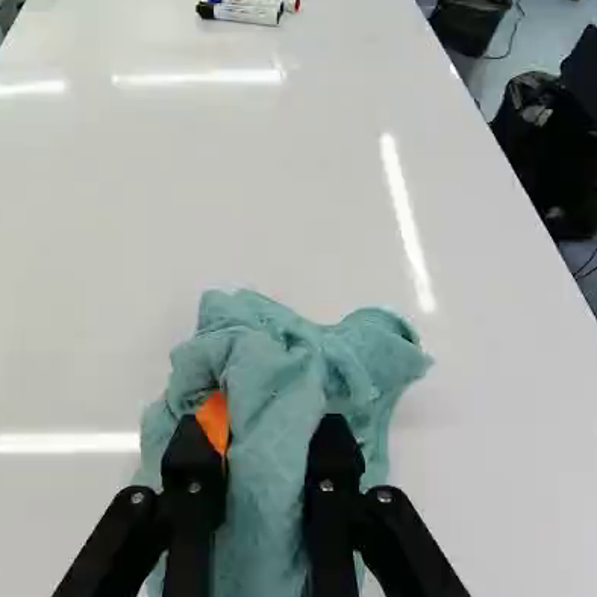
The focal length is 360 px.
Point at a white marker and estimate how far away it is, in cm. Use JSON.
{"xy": [232, 12], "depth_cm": 49.8}
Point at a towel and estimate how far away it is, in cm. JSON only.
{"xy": [285, 371], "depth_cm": 17.6}
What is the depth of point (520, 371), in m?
0.265
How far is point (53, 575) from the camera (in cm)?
20.9
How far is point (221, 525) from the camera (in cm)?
13.5
